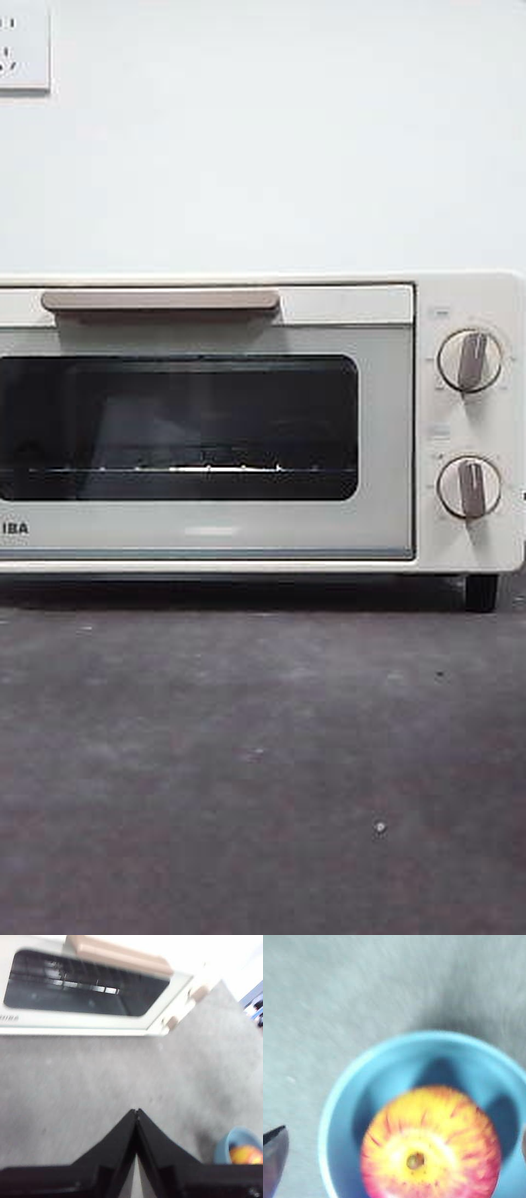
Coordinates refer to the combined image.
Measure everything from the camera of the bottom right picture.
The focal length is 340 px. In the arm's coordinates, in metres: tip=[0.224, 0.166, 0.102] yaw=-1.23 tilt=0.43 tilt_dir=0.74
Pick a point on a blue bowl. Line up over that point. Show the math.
Blue bowl: pixel (339, 1115)
Spot straight below the gripper: (419, 1125)
Error right in the picture ≈ -0.047 m
Error up in the picture ≈ 0.002 m
Picture right, in the arm's axes = (cos(yaw), sin(yaw)) = (cos(-1.23), sin(-1.23)) = (0.334, -0.942)
Picture up, in the arm's axes = (-sin(yaw), cos(yaw)) = (0.942, 0.334)
Move = error right × picture right + error up × picture up = -0.047 × (0.334, -0.942) + 0.002 × (0.942, 0.334) = (-0.014, 0.045) m
New position = tip + move = (0.224, 0.166) + (-0.014, 0.045) = (0.210, 0.211) m
Length of the move = √((-0.014)² + 0.045²) = 0.047 m
Lined up before the move (within 0.02 m)? 0.047 ≥ 0.02, so no
